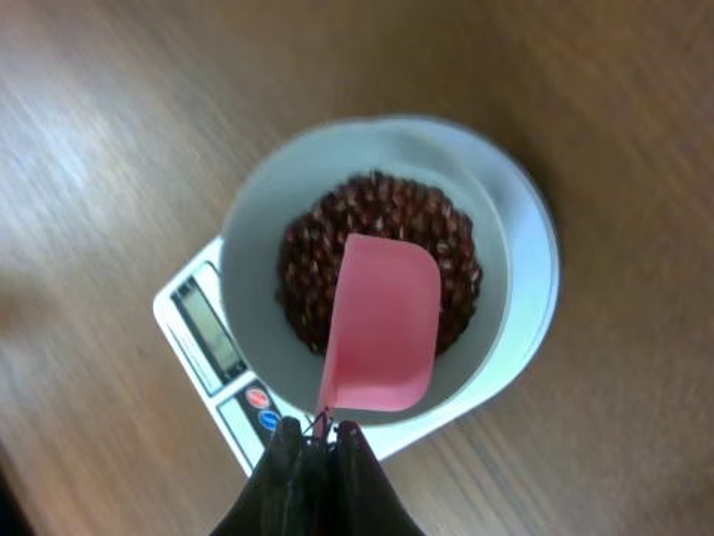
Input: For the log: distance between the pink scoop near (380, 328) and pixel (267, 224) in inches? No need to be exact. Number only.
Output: 5
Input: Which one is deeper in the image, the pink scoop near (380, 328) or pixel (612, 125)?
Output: pixel (612, 125)
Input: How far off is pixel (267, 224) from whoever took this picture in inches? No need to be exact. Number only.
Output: 9
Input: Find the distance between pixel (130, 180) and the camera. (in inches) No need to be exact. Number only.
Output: 13
